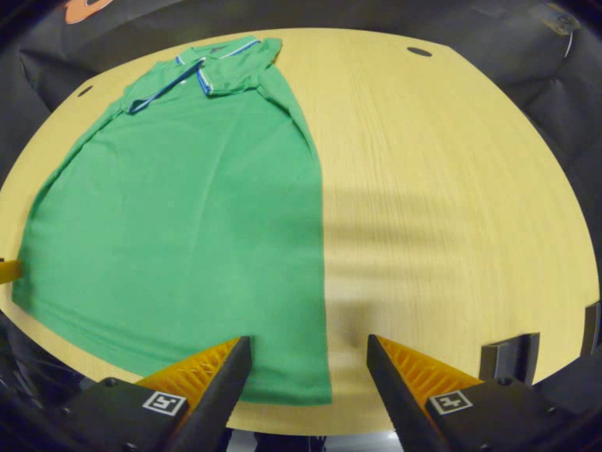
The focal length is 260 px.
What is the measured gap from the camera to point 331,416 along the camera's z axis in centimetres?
12.4

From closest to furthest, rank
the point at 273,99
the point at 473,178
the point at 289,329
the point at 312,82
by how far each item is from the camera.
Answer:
the point at 289,329 → the point at 473,178 → the point at 273,99 → the point at 312,82

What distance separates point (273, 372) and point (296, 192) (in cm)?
15.1

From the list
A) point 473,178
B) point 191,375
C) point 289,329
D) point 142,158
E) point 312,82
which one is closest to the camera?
point 191,375

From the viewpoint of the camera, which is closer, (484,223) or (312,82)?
(484,223)

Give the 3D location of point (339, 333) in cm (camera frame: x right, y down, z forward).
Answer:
(2.5, 8.0, 15.0)

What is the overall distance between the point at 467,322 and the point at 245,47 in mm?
574

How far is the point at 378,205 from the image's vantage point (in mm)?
190

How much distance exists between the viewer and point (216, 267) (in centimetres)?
17.4

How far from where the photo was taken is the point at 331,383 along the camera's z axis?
13.5cm

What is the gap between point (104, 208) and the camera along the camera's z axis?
198 millimetres

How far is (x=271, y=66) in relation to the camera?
0.299 m

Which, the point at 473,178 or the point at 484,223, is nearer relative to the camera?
the point at 484,223

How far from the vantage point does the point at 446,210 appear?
184 millimetres

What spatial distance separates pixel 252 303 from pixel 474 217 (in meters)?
0.196

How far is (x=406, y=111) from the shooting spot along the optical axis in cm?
24.7

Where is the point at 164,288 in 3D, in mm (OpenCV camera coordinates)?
(-105, 53, 167)

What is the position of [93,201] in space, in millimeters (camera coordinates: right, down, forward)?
(-225, -33, 202)

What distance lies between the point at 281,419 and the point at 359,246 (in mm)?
155

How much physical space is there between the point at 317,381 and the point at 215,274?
0.364ft

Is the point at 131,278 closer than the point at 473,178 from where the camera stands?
Yes

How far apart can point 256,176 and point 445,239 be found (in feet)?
0.542

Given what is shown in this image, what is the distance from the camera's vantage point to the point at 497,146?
221 millimetres
